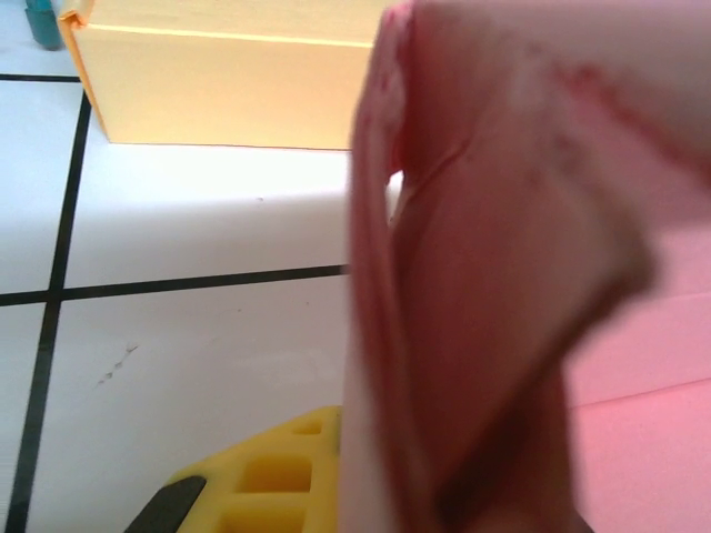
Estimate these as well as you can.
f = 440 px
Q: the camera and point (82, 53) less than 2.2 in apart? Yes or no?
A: No
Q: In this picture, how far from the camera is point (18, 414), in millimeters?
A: 101 mm.
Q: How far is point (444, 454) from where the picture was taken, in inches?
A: Roughly 2.8 in.
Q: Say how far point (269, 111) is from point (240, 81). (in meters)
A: Around 0.014 m.
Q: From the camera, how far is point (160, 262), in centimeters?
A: Its depth is about 13.1 cm.
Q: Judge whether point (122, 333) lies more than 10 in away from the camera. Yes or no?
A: No
